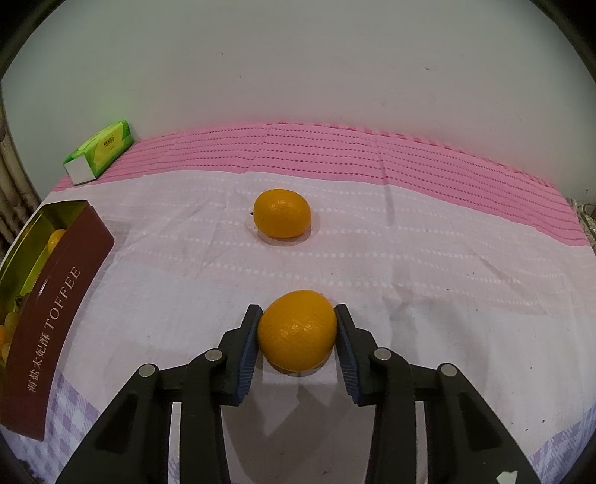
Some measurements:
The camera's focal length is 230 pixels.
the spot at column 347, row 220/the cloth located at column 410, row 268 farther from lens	The spot at column 347, row 220.
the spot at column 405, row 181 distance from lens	21.2 cm.
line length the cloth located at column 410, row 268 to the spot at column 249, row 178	16.9 cm.
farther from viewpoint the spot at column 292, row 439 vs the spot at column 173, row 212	The spot at column 173, row 212.
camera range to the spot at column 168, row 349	11.3 cm.
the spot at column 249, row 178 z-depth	21.9 cm.
